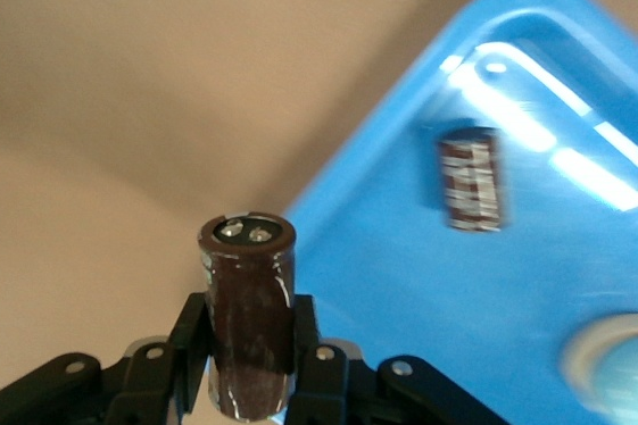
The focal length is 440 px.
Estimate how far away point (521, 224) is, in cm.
23.5
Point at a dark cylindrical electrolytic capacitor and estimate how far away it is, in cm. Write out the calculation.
Pixel: (247, 249)
Edge pixels: (209, 317), (292, 317)
Size in pixels = 292 - 209 = 83 px
Actual size ≈ 2.5 cm
Depth = focal length · actual size / size in pixels = 440 · 2.5 / 83 = 13.3 cm
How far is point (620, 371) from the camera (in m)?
0.230
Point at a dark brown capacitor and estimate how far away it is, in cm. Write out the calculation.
Pixel: (470, 149)
Edge pixels: (444, 182), (499, 177)
Size in pixels = √((499 - 444)² + (182 - 177)²) = 55 px
Actual size ≈ 2.4 cm
Depth = focal length · actual size / size in pixels = 440 · 2.4 / 55 = 19.2 cm
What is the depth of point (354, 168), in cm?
20.4
